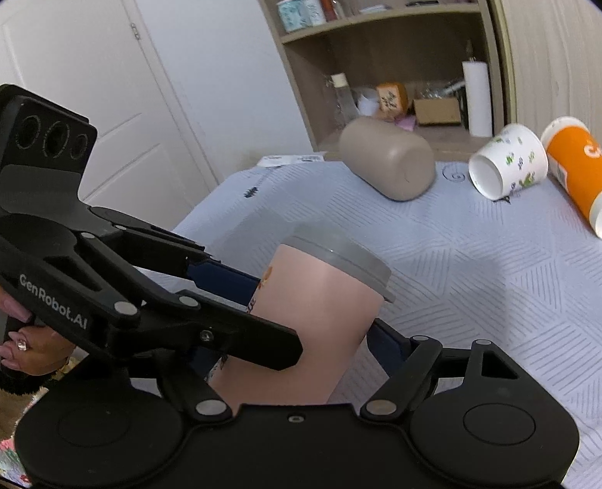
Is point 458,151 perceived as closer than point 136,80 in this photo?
Yes

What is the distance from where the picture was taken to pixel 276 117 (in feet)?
3.822

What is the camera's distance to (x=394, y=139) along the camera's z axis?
26.6 centimetres

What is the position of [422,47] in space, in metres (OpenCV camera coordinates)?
(0.355, -0.579, 0.638)

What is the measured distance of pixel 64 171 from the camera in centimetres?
13.1

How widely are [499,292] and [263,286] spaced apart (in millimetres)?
177

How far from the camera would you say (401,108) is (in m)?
0.722

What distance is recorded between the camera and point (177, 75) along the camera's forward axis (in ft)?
3.894

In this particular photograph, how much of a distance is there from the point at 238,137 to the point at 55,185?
131.7 centimetres

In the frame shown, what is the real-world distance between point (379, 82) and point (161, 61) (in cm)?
108.6

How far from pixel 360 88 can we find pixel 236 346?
92.2 centimetres

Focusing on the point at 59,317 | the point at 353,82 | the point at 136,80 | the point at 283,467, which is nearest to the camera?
the point at 283,467

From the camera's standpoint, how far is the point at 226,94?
117.7cm

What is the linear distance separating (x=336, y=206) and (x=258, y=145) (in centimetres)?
110.6

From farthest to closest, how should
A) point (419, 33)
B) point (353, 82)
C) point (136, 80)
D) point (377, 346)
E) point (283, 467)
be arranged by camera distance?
point (136, 80) → point (353, 82) → point (419, 33) → point (377, 346) → point (283, 467)

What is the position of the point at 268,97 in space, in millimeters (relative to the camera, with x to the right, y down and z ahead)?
(-134, -629, 1106)

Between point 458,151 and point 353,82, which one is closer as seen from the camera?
point 458,151

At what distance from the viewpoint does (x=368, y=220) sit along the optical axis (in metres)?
0.295

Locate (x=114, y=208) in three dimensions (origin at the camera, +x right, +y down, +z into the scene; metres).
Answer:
(-0.836, -0.172, 1.092)

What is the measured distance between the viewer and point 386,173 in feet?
0.901

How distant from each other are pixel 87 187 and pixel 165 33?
83.7 centimetres

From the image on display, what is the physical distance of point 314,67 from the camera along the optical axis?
0.698m

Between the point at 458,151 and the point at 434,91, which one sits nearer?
the point at 458,151
